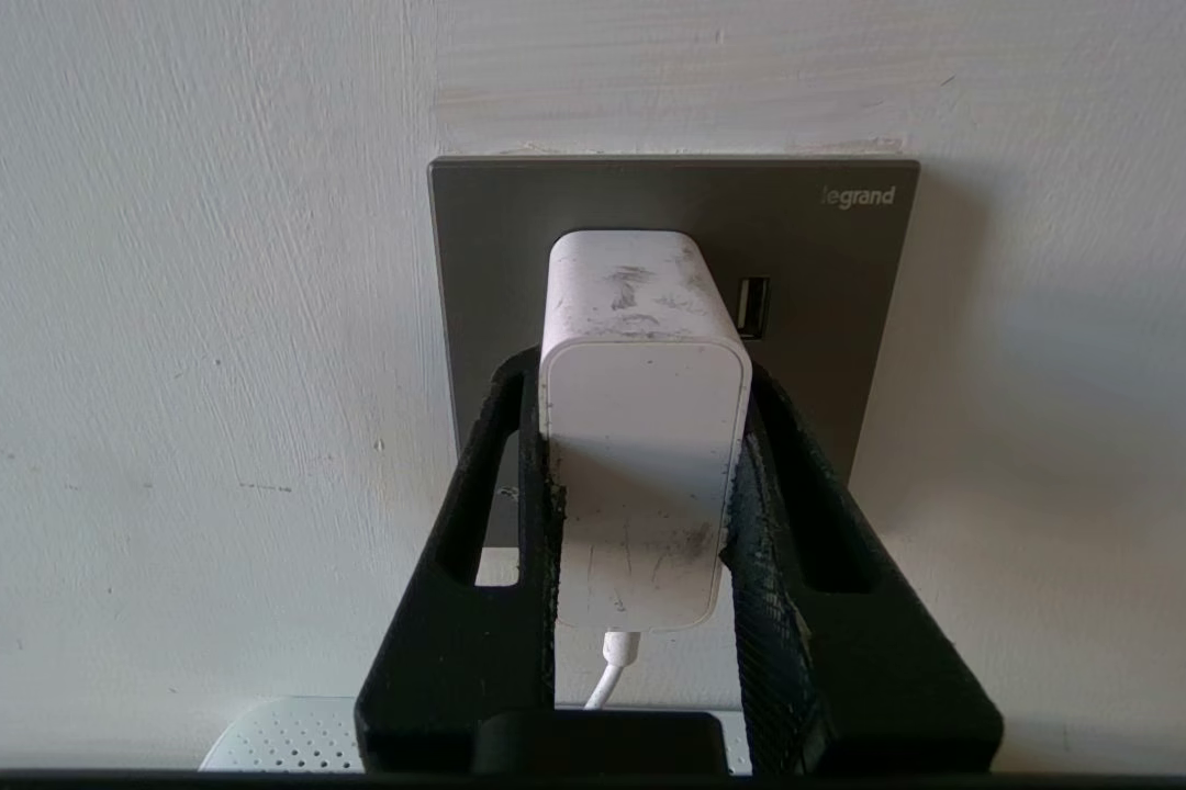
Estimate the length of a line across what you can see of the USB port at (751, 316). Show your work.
Actual size ≈ 1.2 cm
Edges: (749, 338), (755, 277)
Apparent size = √((755 - 749)² + (338 - 277)²) = 61 px
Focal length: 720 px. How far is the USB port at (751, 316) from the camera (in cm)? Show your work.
Depth = focal length × actual size / apparent size = 720 × 1.2 / 61 = 14.2 cm
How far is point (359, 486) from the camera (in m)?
0.180
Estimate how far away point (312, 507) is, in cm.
18.3
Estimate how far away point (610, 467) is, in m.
0.105
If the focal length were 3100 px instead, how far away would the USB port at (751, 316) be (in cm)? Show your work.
Depth = focal length × actual size / apparent size = 3100 × 1.2 / 61 = 61.0 cm
